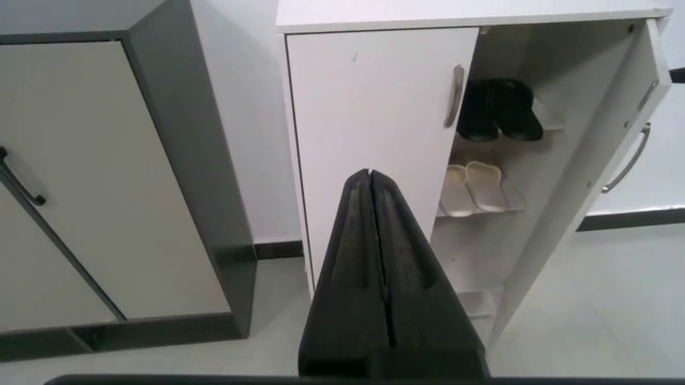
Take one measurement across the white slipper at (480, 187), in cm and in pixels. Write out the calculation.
True size ≈ 7.4 cm
Opposite edges: (468, 190), (500, 184)
Size in pixels = √((500 − 468)² + (190 − 184)²) = 33 px
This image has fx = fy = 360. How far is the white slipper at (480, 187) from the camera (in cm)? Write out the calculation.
Distance = focal length × true size ÷ size in pixels = 360 × 7.4 ÷ 33 = 80.7 cm
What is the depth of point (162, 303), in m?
0.758
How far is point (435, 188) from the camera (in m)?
0.603
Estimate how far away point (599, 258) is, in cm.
104.4
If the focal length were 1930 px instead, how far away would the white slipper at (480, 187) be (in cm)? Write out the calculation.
Distance = focal length × true size ÷ size in pixels = 1930 × 7.4 ÷ 33 = 432.8 cm
